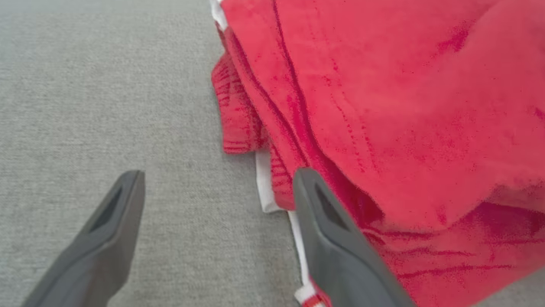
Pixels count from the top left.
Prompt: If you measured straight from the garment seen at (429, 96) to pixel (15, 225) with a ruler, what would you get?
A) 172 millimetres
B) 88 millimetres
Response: A)

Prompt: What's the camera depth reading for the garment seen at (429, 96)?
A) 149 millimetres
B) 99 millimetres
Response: A)

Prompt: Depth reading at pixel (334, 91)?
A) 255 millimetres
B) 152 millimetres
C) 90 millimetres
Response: B)

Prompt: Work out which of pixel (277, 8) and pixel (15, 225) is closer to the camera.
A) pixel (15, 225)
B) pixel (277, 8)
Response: A)

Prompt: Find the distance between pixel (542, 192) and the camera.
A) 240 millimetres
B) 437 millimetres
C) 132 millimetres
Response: C)

